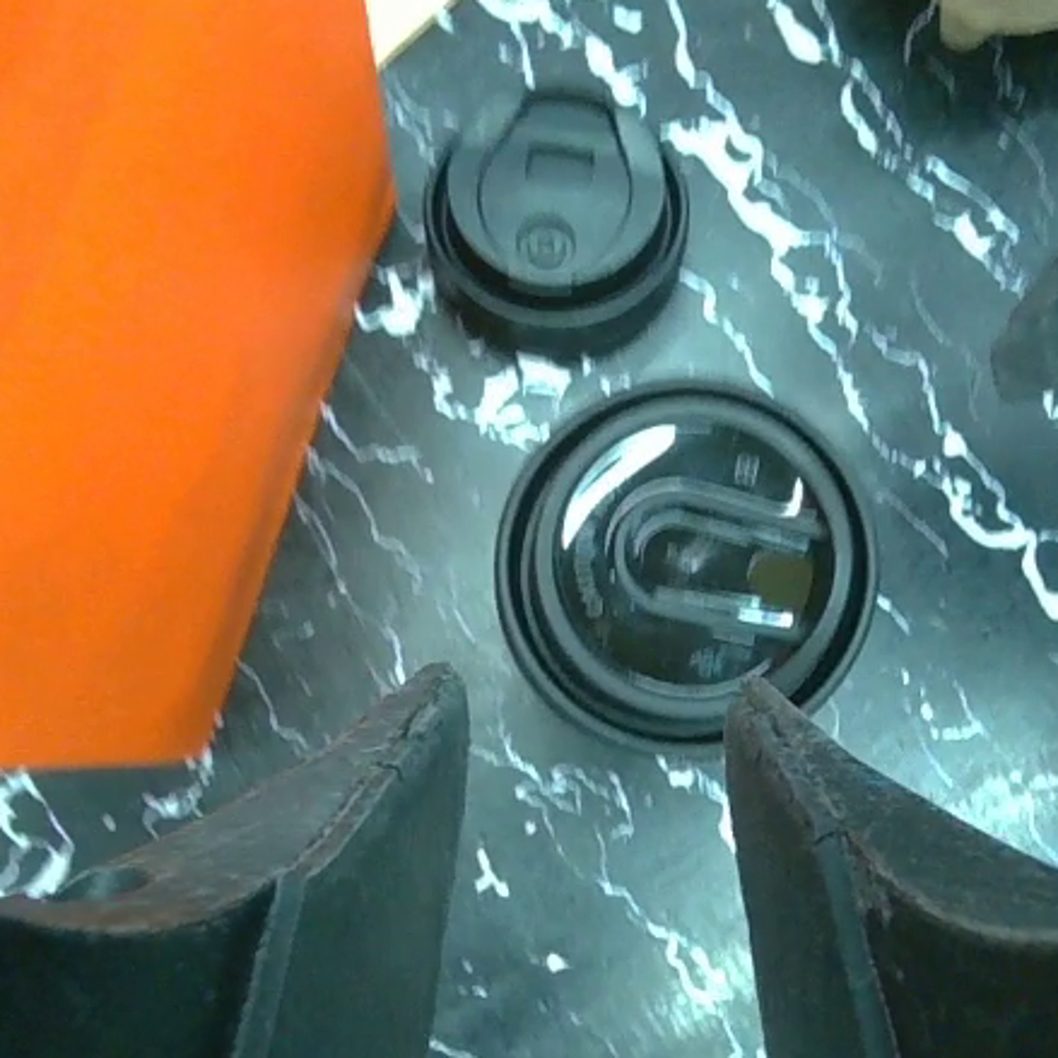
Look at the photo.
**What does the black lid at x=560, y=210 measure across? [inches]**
3.4

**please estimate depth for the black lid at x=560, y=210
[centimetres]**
33.4

